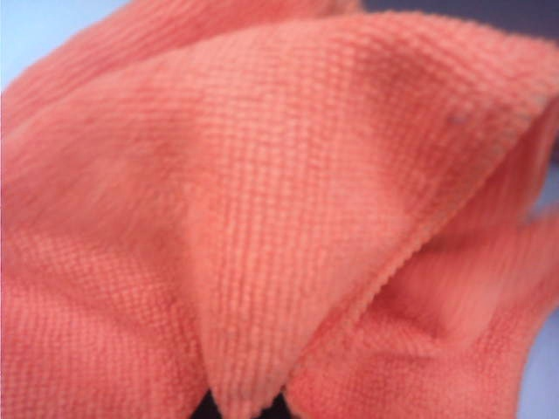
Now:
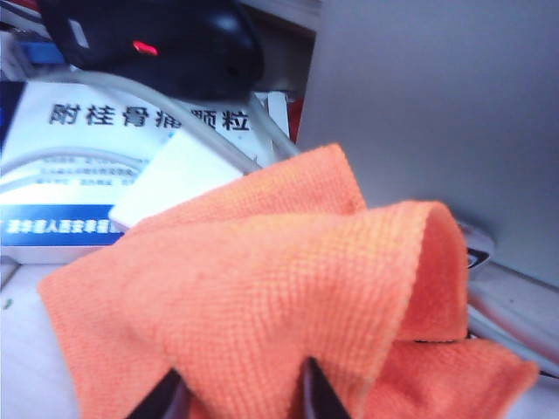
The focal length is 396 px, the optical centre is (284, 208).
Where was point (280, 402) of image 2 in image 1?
moved
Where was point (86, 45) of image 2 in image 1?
out of view
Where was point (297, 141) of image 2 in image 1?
out of view
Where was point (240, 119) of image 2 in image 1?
out of view
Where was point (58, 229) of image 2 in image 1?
out of view
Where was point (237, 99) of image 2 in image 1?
out of view
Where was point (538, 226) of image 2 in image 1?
out of view
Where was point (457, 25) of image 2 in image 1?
out of view
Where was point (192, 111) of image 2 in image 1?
out of view
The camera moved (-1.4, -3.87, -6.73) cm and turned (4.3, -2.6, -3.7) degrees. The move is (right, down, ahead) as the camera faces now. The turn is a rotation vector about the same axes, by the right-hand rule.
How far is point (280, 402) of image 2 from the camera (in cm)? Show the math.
Same point in image 1: it moved, so can't triangulate
Estimated depth ~ 8.7 cm
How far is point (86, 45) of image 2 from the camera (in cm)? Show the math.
Same point in image 1: out of view, so can't triangulate
Estimated depth ~ 20.5 cm
